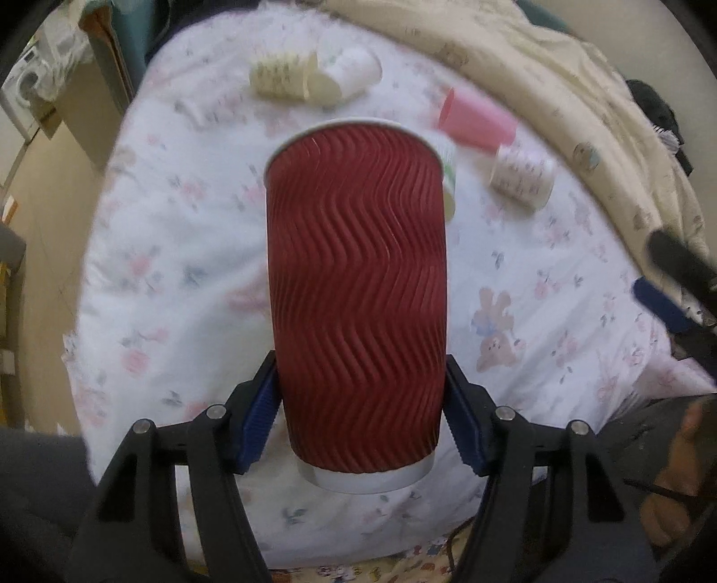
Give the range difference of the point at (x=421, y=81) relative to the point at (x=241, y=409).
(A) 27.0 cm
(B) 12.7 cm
(A) 27.0 cm
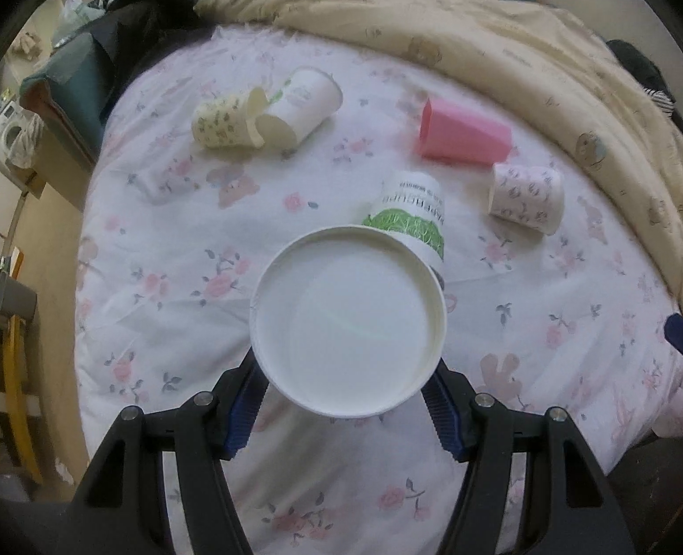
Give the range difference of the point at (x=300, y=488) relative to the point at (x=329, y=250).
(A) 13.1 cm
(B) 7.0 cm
(B) 7.0 cm
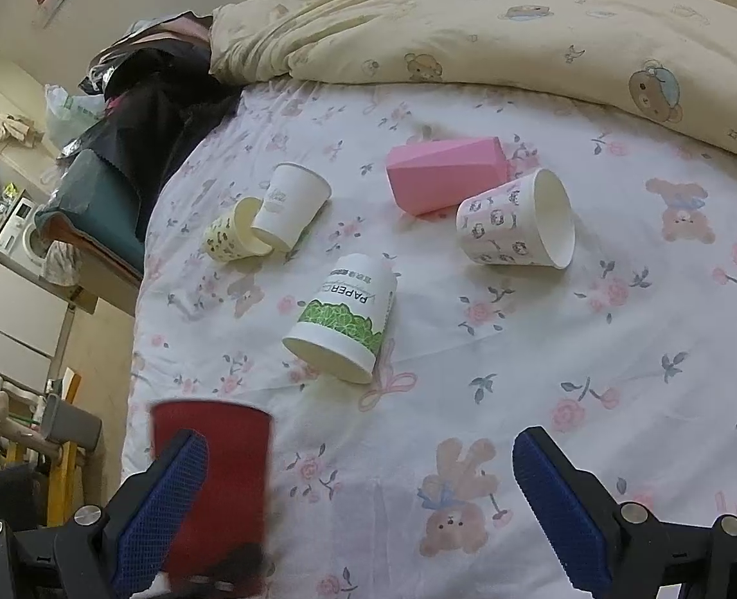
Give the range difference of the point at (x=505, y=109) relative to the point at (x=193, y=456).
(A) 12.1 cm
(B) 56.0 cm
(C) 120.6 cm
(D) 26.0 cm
(D) 26.0 cm
